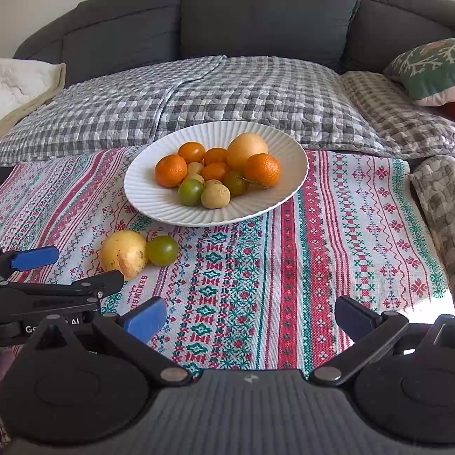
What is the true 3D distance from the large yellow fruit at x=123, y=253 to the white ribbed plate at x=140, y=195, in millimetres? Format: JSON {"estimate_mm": 75}
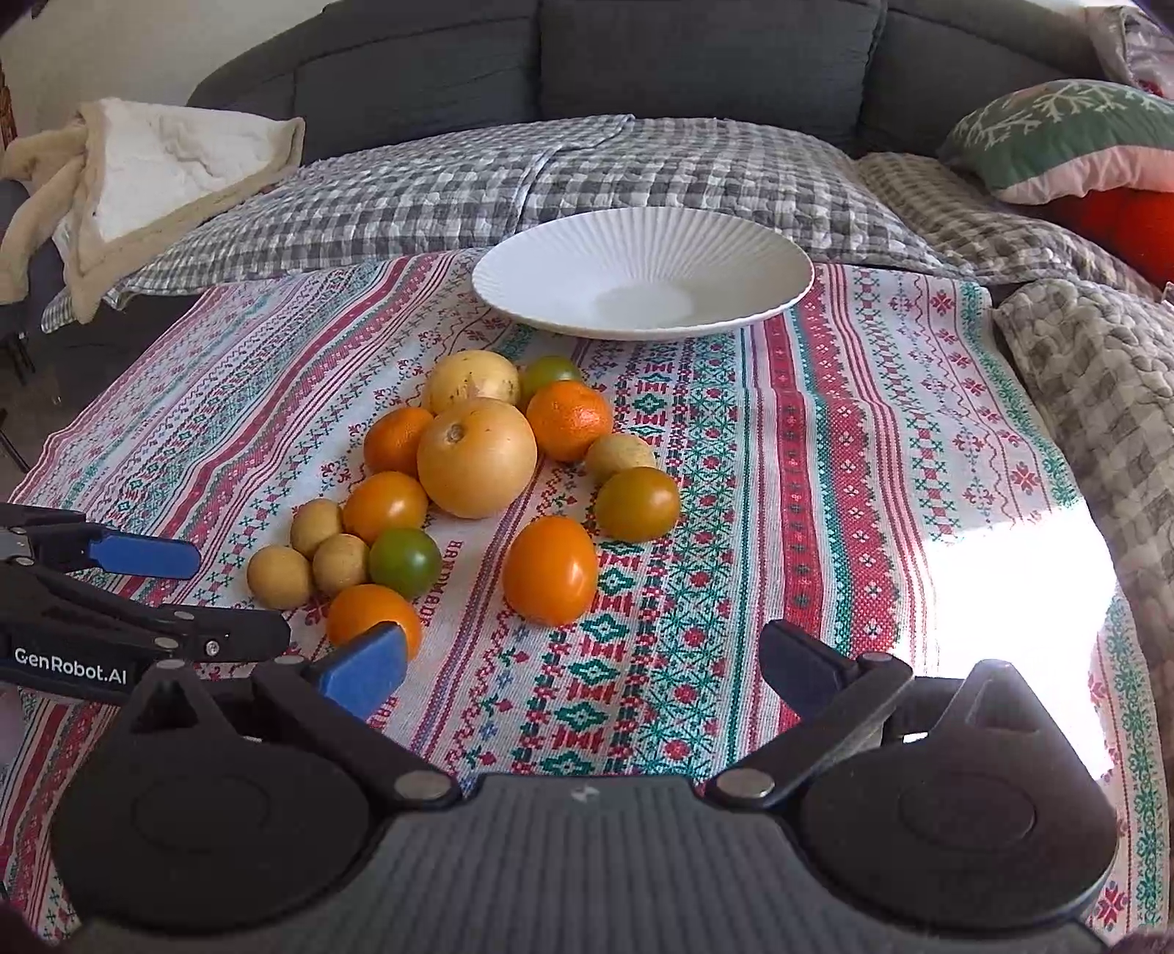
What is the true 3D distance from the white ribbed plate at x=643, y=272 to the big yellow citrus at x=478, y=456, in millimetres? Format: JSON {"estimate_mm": 229}
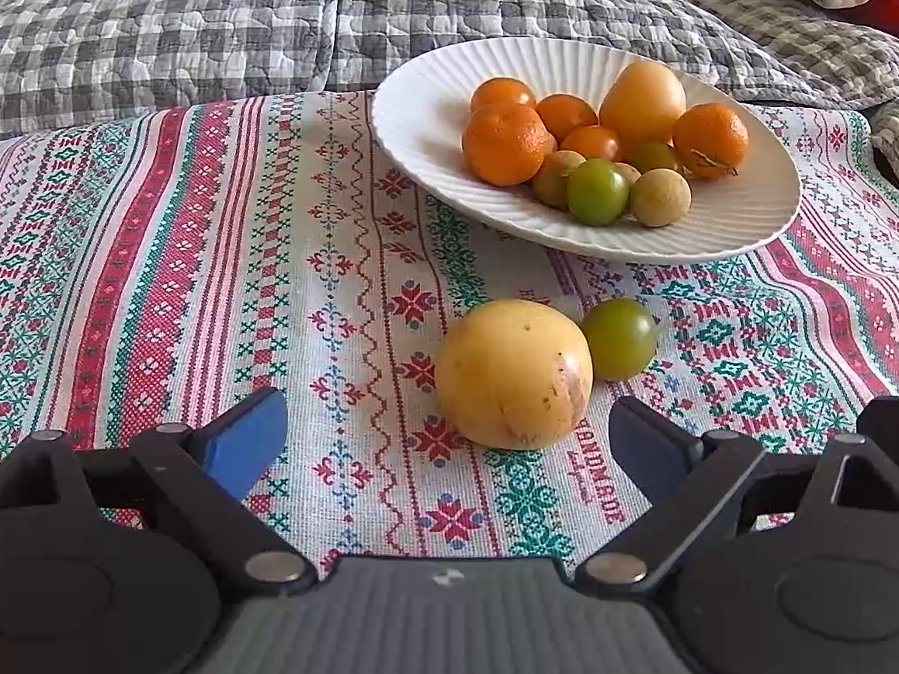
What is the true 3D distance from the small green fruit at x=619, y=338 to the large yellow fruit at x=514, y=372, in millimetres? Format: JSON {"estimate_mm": 46}
